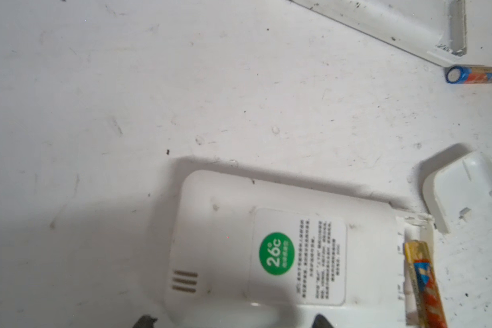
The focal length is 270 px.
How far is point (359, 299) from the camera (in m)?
0.111
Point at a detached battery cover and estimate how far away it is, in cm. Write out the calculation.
Pixel: (462, 184)
Endpoints: (446, 164), (472, 209)
Span in the image = √((472 - 446)² + (209 - 164)²) = 52 px
Real span ≈ 3.1 cm
Depth = focal length × real span / span in the image = 270 × 3.1 / 52 = 16.1 cm
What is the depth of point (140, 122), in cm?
11.2
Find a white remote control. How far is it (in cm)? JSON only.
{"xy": [285, 256], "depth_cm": 10.5}
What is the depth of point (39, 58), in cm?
10.5
